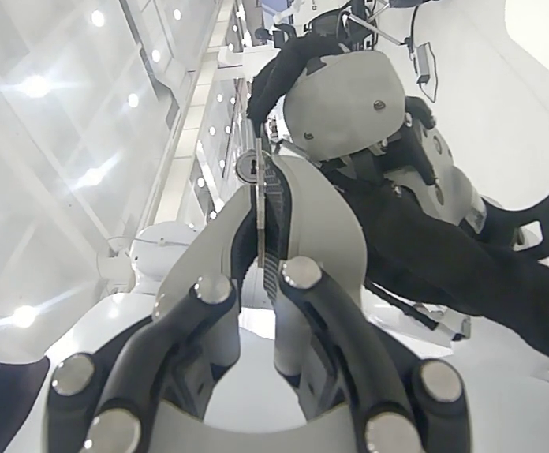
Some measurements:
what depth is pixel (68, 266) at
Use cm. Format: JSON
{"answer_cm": 404.5}
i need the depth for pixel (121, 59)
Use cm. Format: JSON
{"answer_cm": 481.1}
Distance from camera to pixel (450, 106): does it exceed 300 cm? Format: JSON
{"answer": false}
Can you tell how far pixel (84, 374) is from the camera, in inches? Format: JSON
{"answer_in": 2.9}
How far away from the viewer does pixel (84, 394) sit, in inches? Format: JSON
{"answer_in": 2.8}
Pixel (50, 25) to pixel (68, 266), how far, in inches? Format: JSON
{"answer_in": 106.1}
